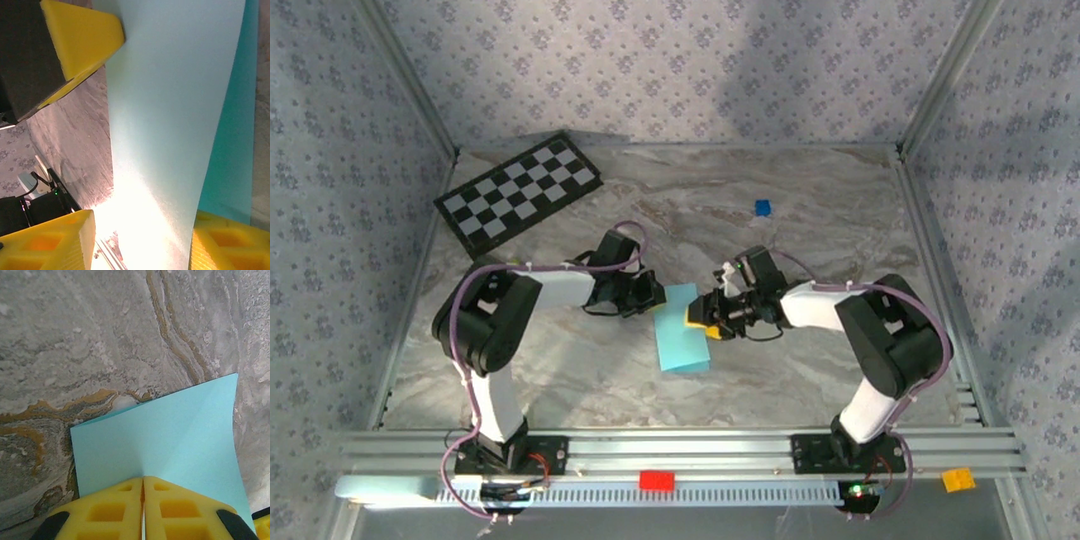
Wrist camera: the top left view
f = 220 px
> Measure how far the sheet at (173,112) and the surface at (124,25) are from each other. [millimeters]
54 millimeters
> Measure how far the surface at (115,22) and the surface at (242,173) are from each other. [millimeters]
93 millimeters
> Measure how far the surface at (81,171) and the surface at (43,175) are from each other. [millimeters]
390 millimeters
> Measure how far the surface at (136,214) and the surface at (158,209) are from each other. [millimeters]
39 millimeters
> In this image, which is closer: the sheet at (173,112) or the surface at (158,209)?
the sheet at (173,112)
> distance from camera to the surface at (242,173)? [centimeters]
8.5 centimeters
